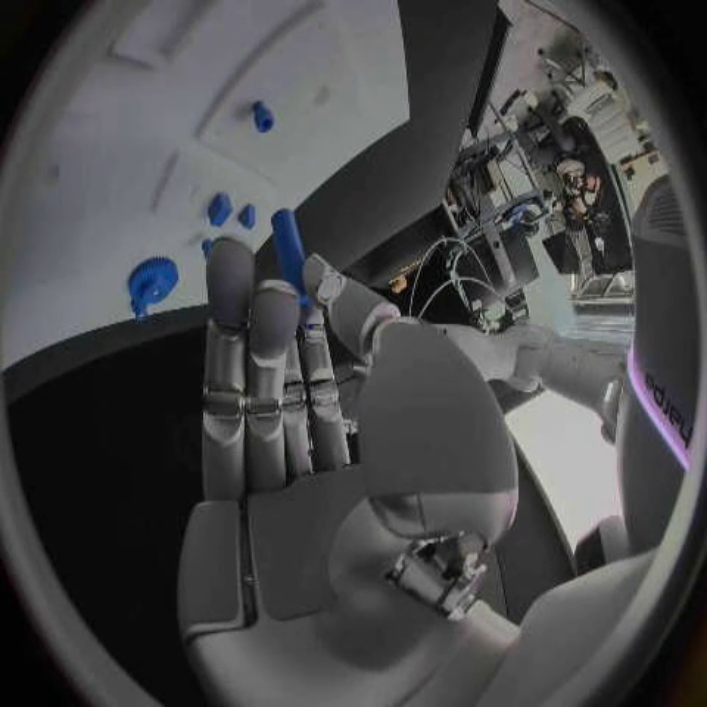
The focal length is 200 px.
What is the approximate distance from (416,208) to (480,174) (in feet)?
3.451

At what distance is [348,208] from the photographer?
327 millimetres

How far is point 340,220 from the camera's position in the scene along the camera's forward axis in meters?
0.353

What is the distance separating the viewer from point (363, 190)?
294 mm

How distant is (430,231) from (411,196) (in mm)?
994

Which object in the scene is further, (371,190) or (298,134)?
(371,190)

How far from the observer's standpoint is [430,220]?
115.8 centimetres

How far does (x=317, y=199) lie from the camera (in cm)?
25.8

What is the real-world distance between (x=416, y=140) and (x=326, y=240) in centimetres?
24.3

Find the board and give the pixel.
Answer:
[133,103]

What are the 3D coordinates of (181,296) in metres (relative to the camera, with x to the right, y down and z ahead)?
(-0.253, -0.069, 0.237)

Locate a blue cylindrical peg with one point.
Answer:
(286, 248)

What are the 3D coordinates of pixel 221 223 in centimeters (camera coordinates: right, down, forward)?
(-11.9, -9.8, 15.1)

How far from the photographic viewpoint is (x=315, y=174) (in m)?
0.203

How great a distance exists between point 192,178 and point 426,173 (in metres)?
0.392

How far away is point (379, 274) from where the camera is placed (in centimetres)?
140.5

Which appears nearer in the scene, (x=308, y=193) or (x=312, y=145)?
(x=312, y=145)

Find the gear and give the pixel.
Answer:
(146, 282)

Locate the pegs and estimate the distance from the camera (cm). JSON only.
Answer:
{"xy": [220, 206], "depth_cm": 14.0}

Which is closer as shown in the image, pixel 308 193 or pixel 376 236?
pixel 308 193

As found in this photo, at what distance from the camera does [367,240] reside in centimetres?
53.4
